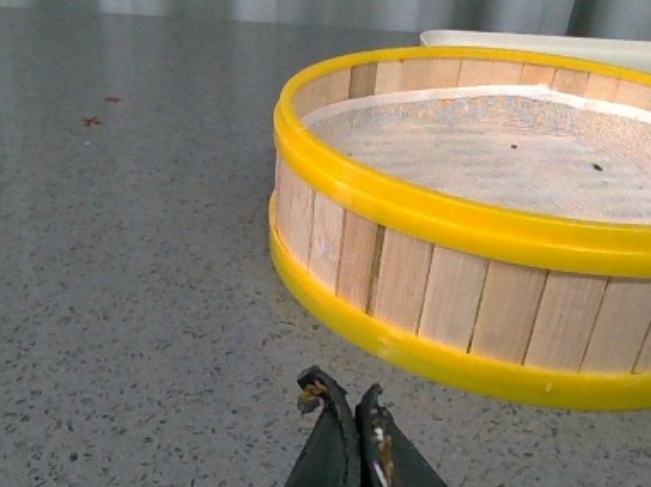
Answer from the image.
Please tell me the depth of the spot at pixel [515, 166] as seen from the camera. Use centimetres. That's 34 cm.
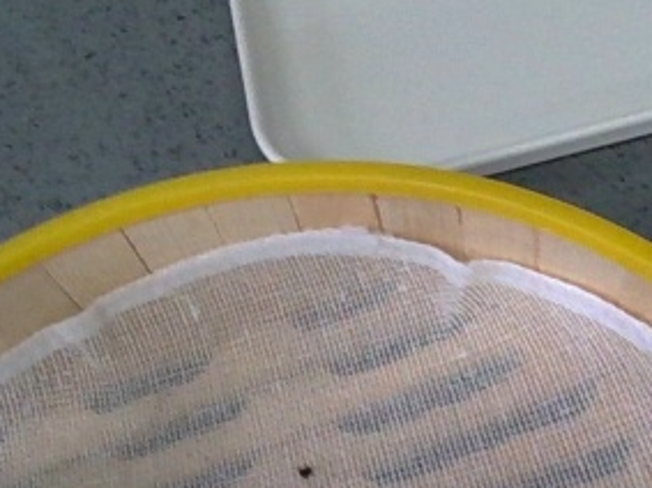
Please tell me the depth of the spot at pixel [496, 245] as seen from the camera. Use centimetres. That's 17 cm.
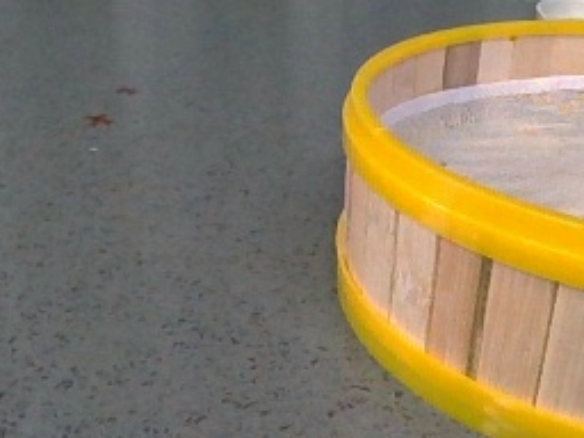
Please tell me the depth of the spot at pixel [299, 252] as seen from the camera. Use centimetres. That's 34 cm.
